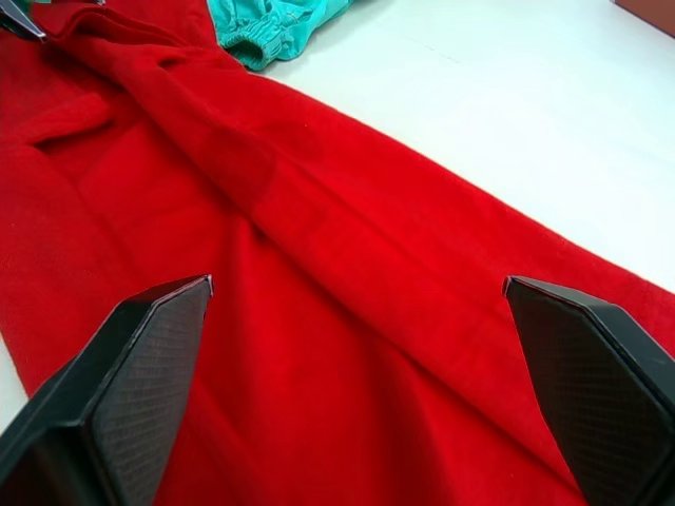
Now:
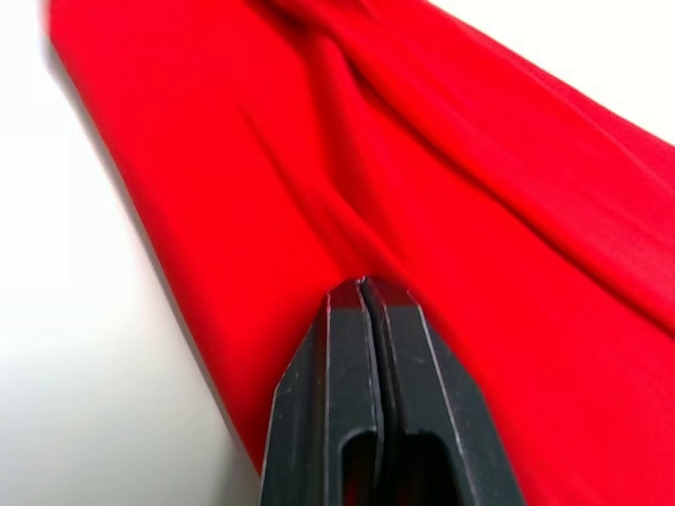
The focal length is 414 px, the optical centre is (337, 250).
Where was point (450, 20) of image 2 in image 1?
[366, 149]
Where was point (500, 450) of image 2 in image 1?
on the gripper
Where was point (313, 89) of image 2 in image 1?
[237, 229]
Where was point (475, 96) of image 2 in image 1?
[371, 218]
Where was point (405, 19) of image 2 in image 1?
[326, 155]
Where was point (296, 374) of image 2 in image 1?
on the gripper
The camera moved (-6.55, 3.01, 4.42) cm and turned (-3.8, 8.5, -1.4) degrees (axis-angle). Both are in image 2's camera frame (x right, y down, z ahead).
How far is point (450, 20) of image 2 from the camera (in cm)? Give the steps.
Match in image 1: (366, 149)
Lens distortion: small
With the camera's turn undone = (366, 149) rotated by (3.8, -8.5, 1.4) degrees = (307, 119)
Parallax in x = 307 - 450 = -143 px
Pixels from centre = 307 - 337 = -30 px
Depth = (focal length * move right - pixels from centre * move ahead) / parallax = (414 * (-6.55) - (-30) * 4.42) / (-143) = (-2711.7 - (-132.6)) / (-143) = -2579.1 / (-143) = 18.0 cm
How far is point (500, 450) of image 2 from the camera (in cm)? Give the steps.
Match in image 1: it moves with the camera, so can't triangulate
Depth ≈ 5.5 cm
